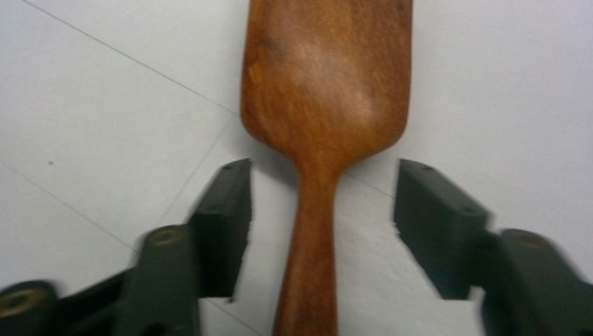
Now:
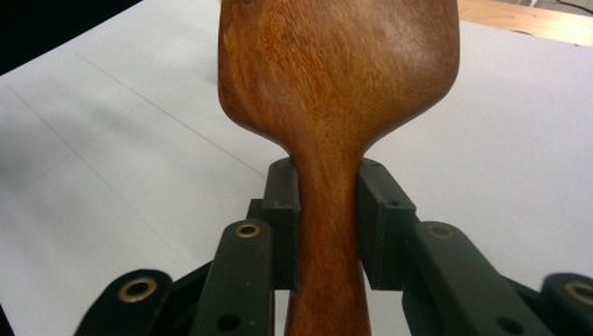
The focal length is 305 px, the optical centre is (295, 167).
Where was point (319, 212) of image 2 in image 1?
moved
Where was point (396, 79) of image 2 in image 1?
moved
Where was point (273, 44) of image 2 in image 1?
moved
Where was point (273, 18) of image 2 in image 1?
moved
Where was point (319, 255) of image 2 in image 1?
moved
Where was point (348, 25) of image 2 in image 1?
moved
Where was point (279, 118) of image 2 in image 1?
moved
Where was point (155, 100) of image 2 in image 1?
out of view
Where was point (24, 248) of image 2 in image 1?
out of view
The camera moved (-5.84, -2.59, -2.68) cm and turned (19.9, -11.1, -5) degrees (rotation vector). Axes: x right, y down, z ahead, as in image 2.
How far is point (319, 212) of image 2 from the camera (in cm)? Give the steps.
Match in image 1: it moved, so can't triangulate
Estimated depth ~ 8.2 cm
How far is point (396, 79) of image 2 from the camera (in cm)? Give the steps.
Match in image 1: it moved, so can't triangulate
Estimated depth ~ 7.9 cm
